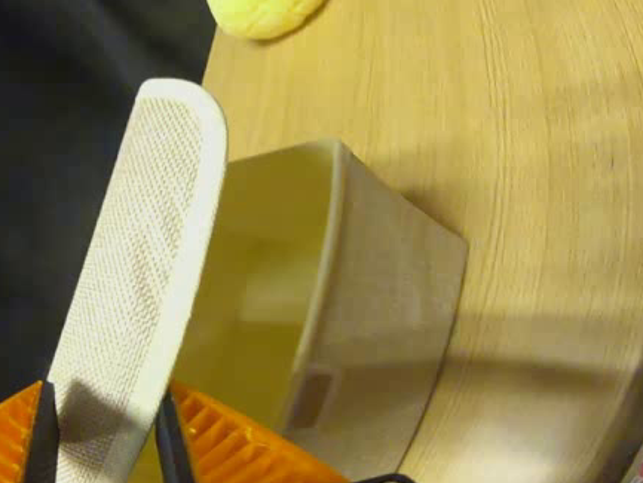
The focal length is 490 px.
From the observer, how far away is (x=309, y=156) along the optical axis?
0.744 feet

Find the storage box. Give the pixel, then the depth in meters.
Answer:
[363, 286], 0.226 meters

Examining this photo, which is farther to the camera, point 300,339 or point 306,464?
point 300,339

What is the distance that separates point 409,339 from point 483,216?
0.414 ft

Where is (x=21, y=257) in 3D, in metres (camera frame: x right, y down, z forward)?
(-0.516, 0.044, 0.735)

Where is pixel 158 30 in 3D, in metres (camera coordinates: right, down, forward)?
(-0.311, -0.508, 0.892)

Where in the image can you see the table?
(556, 78)

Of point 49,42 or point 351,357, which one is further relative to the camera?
point 49,42

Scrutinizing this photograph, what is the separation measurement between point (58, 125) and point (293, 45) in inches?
20.26

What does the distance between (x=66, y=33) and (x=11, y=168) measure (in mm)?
346

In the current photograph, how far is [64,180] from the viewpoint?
2.610 ft

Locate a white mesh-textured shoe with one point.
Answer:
[140, 271]

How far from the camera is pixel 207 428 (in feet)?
0.39

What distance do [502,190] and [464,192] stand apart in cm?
3.3

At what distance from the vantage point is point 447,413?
0.31 metres

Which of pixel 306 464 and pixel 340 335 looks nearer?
pixel 306 464

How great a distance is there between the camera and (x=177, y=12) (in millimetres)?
896

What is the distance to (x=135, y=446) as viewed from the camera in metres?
0.12

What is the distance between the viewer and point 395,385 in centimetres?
27.2

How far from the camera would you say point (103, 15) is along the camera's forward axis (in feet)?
2.65
